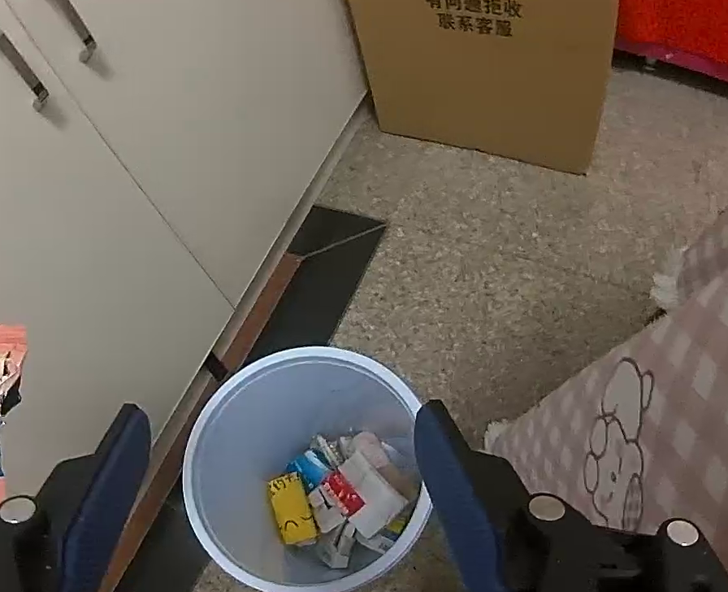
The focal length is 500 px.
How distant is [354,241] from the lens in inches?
35.11

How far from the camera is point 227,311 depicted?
75.3 cm

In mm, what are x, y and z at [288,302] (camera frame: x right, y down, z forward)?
(-128, 10, 853)

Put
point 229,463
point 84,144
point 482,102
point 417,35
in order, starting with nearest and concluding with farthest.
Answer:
point 84,144 < point 229,463 < point 417,35 < point 482,102

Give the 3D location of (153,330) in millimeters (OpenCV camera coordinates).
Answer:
(-270, 46, 609)

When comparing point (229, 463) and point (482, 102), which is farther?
point (482, 102)

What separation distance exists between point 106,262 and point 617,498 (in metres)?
0.523

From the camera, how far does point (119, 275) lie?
0.527m

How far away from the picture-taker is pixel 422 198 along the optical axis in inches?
35.88

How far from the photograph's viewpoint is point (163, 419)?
0.681 meters

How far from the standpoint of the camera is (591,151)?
0.826 metres

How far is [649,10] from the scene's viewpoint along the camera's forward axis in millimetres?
826

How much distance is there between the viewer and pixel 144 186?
522 millimetres

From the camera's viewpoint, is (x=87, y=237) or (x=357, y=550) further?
(x=357, y=550)

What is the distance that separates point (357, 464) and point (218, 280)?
0.329 m

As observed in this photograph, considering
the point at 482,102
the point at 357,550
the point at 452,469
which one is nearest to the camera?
the point at 452,469

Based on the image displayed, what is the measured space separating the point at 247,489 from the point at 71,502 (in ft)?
1.813

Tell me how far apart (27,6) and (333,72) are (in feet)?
1.914

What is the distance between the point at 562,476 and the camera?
26.1 cm

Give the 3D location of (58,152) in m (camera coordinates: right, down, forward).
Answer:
(-0.288, -0.139, 0.402)

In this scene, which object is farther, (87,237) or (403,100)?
(403,100)

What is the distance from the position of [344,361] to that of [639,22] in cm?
99.2

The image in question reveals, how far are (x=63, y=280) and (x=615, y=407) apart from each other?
498 mm
